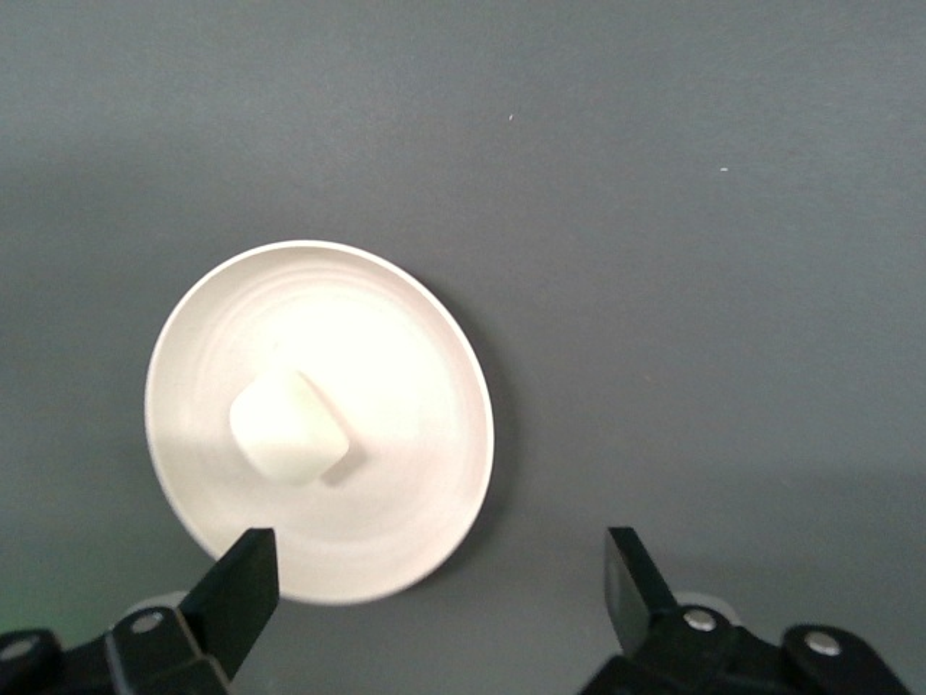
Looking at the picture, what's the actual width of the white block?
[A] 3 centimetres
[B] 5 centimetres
B
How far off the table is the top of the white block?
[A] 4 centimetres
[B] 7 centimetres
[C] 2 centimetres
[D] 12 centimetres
A
